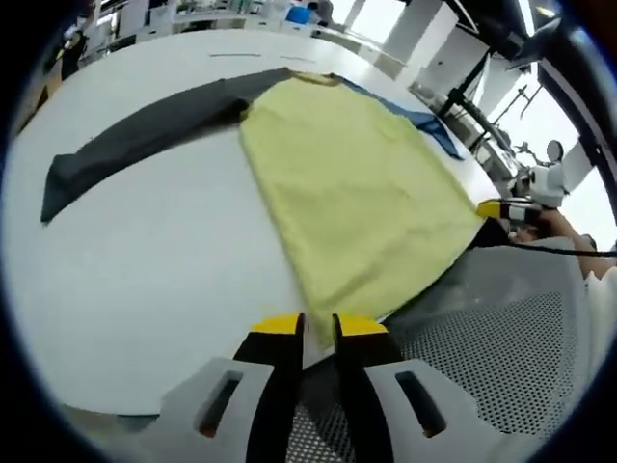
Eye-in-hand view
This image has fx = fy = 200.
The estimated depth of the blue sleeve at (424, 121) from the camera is 40.1 centimeters.
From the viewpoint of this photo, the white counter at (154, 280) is 10.2 centimeters away.
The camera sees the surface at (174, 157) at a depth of 15.1 centimeters.
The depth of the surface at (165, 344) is 8.5 centimeters.
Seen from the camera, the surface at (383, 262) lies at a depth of 16.8 centimeters.
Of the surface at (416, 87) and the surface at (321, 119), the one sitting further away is the surface at (416, 87).
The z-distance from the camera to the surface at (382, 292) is 15.3 centimeters.
